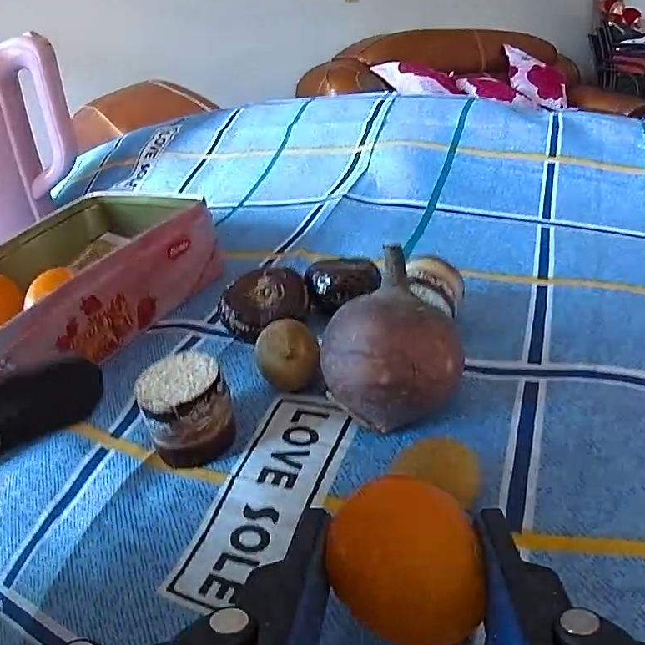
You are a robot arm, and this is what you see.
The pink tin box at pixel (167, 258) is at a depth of 24.4 centimetres.
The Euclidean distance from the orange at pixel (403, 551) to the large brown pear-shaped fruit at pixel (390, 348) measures 7.8 centimetres.
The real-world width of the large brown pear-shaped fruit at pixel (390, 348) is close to 4.7 centimetres.
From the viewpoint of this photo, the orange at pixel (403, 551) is 9.7 centimetres away.
